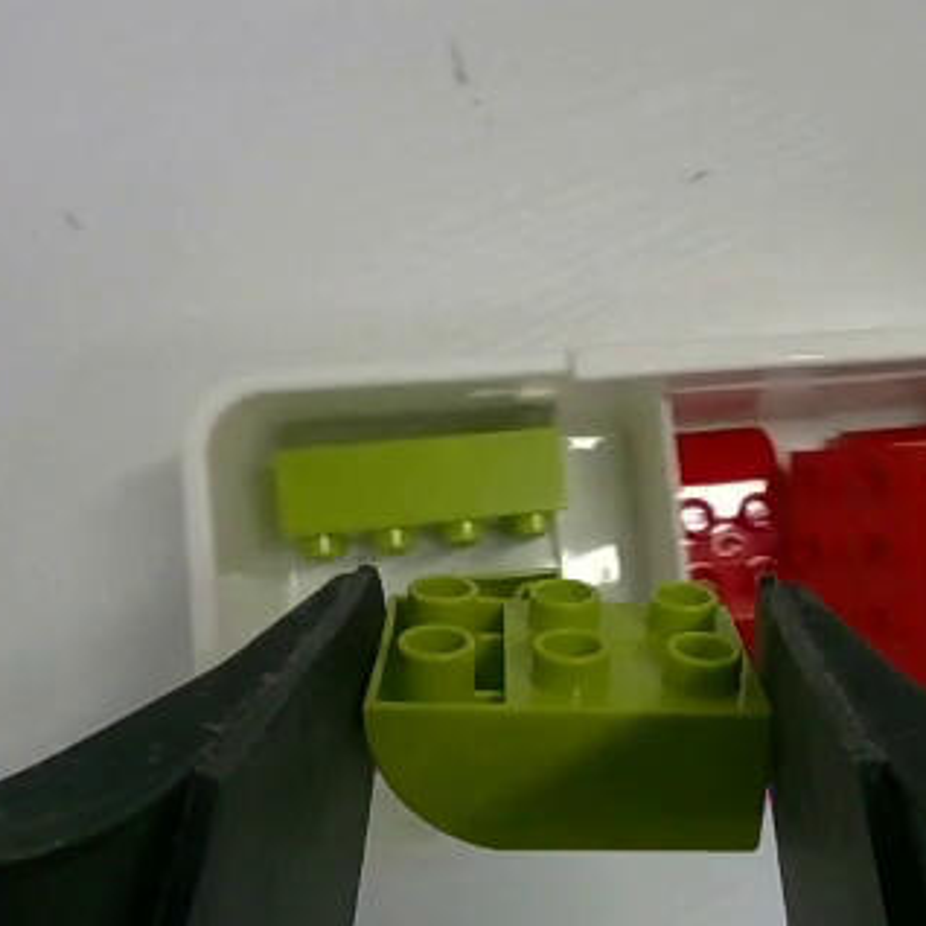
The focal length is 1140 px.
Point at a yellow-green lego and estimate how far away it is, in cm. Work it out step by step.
Pixel: (545, 717)
Opposite edges: (365, 713), (767, 713)
Size in the image = 767 − 365 = 402 px
Real size ≈ 4.5 cm
Depth = focal length × real size / size in the image = 1140 × 4.5 / 402 = 12.8 cm
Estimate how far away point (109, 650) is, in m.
0.267
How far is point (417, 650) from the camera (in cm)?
13.3
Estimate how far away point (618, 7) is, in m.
0.313
